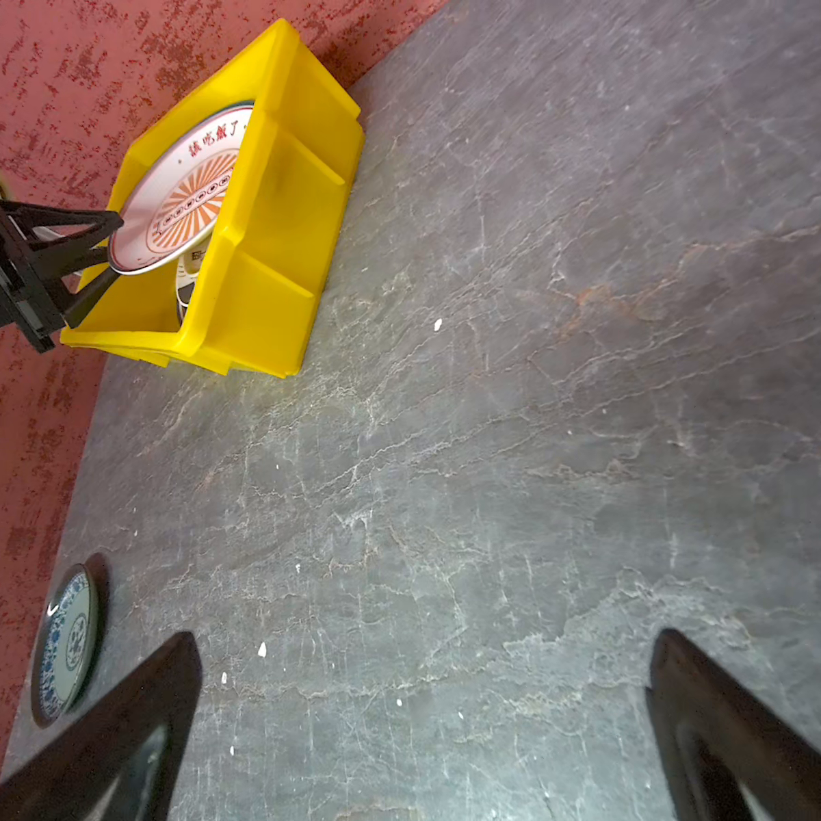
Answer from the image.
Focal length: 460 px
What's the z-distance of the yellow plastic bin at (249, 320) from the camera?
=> Along the camera's viewing axis, the yellow plastic bin at (249, 320) is 33.4 centimetres out.
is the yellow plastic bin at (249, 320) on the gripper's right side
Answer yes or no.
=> no
